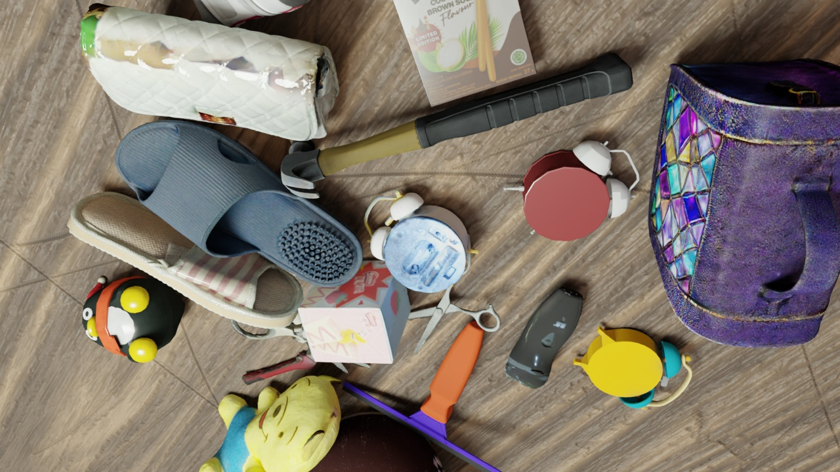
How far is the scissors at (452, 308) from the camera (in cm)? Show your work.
Opposite edges: (415, 348), (500, 325)
Real size across the line of sight ≈ 10.3 cm
Apparent size = √((500 - 415)² + (348 - 325)²) = 88 px
Focal length ≈ 600 px
Depth = focal length × real size / apparent size = 600 × 10.3 / 88 = 70.2 cm
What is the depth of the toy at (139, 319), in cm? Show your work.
Opposite edges: (81, 312), (184, 312)
Real size across the line of sight ≈ 12.2 cm
Apparent size = 184 - 81 = 103 px
Depth = focal length × real size / apparent size = 600 × 12.2 / 103 = 71.1 cm
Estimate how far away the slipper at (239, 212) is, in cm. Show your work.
Opposite edges: (135, 128), (342, 284)
Real size across the line of sight ≈ 25.4 cm
Apparent size = √((342 - 135)² + (284 - 128)²) = 259 px
Depth = focal length × real size / apparent size = 600 × 25.4 / 259 = 58.8 cm
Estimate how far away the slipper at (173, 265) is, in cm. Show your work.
Opposite edges: (71, 210), (296, 313)
Real size across the line of sight ≈ 26.8 cm
Apparent size = √((296 - 71)² + (313 - 210)²) = 247 px
Depth = focal length × real size / apparent size = 600 × 26.8 / 247 = 65.1 cm
